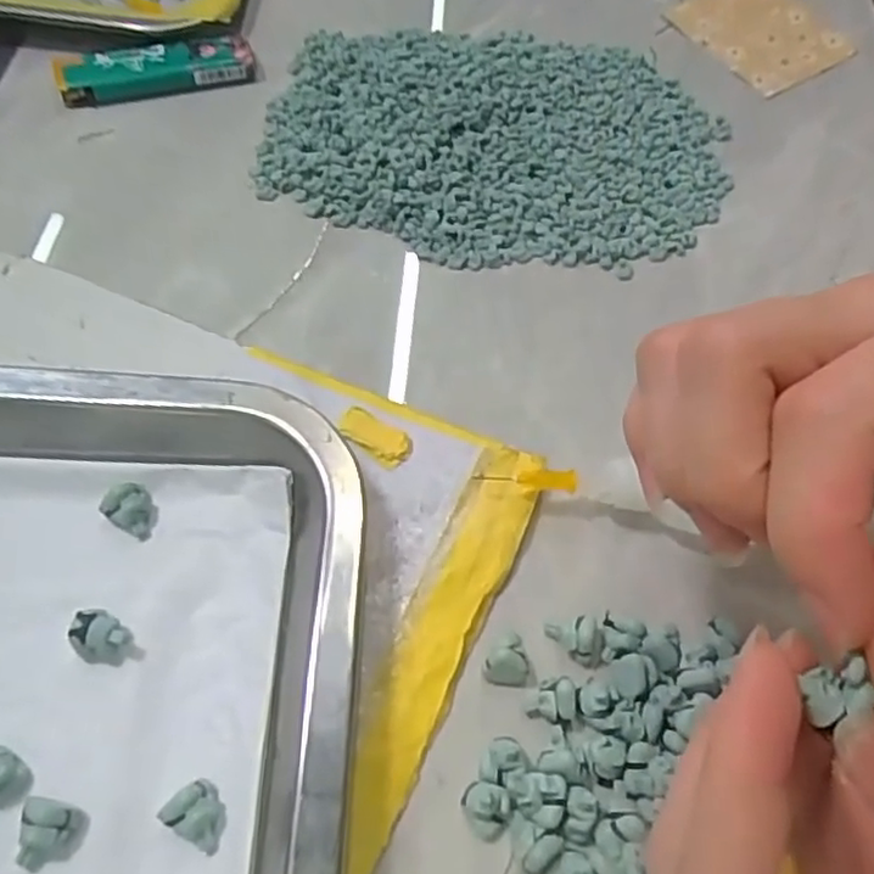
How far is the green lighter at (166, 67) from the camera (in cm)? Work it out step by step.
Edge pixels: (56, 84), (254, 57)
Real span ~ 8.5 cm
Span in the image = sqrt((254 - 56)**2 + (84 - 57)**2) = 200 px
Focal length ~ 800 px
Distance = focal length * real span / span in the image = 800 * 8.5 / 200 = 34.0 cm
